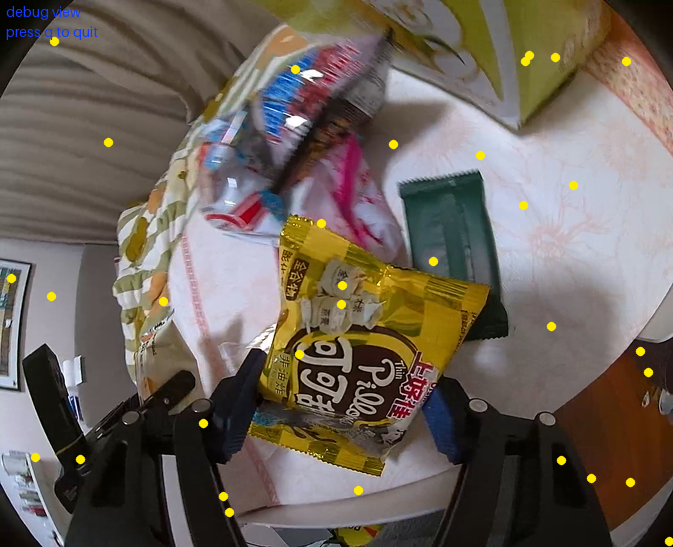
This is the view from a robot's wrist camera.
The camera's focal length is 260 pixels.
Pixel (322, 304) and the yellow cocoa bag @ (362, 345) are 19 millimetres apart.
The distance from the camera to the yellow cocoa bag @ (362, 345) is 85 millimetres.
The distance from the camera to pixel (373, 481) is 148 millimetres.
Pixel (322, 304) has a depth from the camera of 87 millimetres.
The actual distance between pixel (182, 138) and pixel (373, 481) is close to 1627 millimetres.
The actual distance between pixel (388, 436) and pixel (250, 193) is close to 190 millimetres.
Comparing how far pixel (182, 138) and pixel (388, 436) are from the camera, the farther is pixel (182, 138).
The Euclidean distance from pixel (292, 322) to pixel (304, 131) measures 108 millimetres.
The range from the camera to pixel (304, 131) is 128 millimetres.
